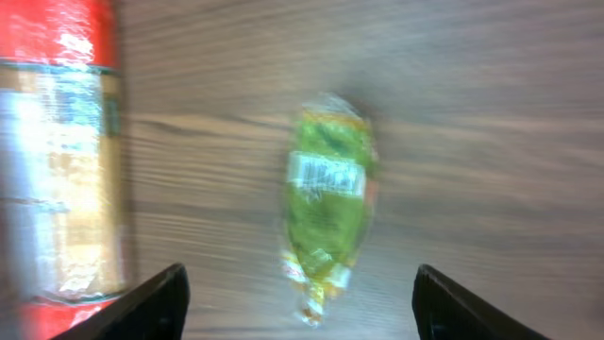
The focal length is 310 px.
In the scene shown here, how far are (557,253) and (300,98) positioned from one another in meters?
0.20

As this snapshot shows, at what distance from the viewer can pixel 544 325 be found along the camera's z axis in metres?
0.21

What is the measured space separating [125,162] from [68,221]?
6.1 centimetres

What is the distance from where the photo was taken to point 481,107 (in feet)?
0.64

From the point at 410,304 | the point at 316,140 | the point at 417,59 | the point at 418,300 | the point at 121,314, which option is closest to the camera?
the point at 121,314

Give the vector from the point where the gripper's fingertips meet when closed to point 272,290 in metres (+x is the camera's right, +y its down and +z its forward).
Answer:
(-0.022, 0.064, 0.153)

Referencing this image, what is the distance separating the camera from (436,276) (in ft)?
0.27

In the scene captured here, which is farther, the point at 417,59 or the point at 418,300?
the point at 417,59

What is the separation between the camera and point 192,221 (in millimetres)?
253

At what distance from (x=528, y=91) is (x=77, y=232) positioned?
0.34 meters

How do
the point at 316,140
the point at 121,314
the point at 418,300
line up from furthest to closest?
the point at 316,140 → the point at 418,300 → the point at 121,314

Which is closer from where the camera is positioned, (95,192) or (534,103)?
(534,103)

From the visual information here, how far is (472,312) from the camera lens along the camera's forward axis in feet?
0.21

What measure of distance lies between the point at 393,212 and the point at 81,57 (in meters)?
0.25

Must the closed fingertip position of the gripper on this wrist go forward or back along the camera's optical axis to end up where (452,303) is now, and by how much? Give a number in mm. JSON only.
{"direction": "back", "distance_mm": 24}

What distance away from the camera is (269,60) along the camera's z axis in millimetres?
218

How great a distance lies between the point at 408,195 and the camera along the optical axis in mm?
213

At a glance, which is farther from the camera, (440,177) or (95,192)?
(95,192)

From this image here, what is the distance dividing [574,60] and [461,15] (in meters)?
0.07

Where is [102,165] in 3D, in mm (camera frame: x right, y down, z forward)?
(-151, -2, 233)

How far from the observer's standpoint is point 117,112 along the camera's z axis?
0.772 ft

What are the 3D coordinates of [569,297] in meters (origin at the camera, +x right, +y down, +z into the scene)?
(0.179, 0.085, 0.201)

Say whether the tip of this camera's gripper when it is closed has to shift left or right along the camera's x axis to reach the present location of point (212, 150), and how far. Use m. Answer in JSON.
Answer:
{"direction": "left", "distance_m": 0.067}

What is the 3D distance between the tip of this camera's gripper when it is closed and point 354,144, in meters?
0.10

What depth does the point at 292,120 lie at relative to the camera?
221 millimetres

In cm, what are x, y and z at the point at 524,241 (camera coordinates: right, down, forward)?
(14.9, 4.8, 20.1)

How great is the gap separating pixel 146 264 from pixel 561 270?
1.039ft
